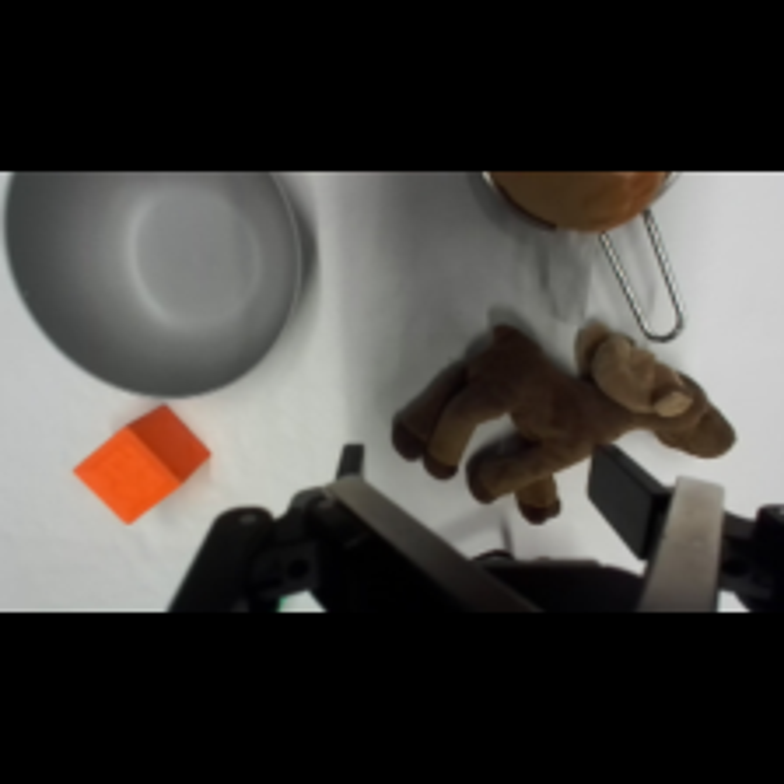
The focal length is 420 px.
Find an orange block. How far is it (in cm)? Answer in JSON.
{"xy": [152, 456], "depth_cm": 29.1}
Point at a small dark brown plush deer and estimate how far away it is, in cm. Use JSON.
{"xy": [558, 418], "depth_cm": 28.4}
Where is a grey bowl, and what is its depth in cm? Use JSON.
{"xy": [155, 285], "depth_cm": 30.6}
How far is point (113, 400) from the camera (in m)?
0.332
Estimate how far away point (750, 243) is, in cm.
29.7
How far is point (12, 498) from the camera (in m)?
0.356
